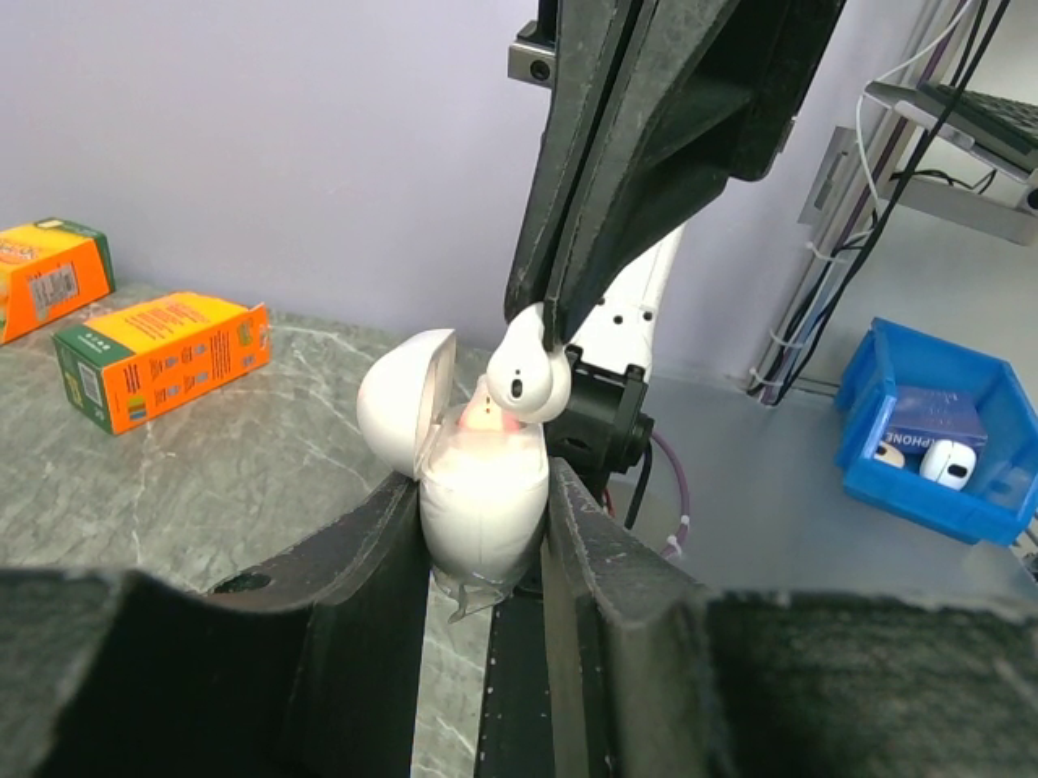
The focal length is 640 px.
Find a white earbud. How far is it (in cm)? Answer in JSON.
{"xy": [949, 462], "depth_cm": 65.8}
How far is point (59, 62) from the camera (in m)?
0.647
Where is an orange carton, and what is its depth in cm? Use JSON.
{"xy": [135, 363], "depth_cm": 50.8}
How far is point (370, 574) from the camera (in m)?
0.080
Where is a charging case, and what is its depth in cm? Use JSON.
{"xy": [480, 474], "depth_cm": 11.0}
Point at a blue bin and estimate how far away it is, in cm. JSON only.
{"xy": [996, 503], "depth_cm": 61.0}
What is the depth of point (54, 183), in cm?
71.8
